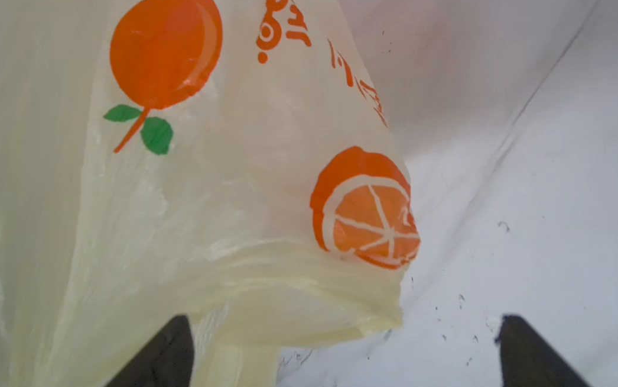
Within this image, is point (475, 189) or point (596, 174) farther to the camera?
point (475, 189)

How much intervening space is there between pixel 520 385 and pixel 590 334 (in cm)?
14.5

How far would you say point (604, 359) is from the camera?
0.20 metres

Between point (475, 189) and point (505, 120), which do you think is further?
point (475, 189)

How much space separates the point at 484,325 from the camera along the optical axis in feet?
0.84

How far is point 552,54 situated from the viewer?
17.2cm

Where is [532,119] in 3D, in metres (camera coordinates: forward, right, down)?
(0.191, 0.115, -0.035)

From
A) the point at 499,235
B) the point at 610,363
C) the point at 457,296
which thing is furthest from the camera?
the point at 457,296

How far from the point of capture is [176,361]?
0.10 meters

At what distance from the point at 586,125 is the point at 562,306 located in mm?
90

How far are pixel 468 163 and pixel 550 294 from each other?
0.250 ft

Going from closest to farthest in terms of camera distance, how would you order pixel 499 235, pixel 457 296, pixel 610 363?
1. pixel 610 363
2. pixel 499 235
3. pixel 457 296

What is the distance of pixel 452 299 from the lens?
27.5cm

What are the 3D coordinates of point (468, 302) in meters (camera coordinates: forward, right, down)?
(0.262, 0.103, 0.063)

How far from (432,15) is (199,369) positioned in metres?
0.21

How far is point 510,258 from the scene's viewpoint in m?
0.23

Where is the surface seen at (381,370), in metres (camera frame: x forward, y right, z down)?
(0.378, 0.066, 0.141)

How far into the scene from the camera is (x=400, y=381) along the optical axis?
0.35 meters

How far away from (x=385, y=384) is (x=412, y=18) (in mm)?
293

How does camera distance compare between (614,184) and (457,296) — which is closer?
(614,184)

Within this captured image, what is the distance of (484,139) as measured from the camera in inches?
8.60

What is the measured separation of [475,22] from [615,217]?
0.11 meters

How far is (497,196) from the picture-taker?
22.2cm
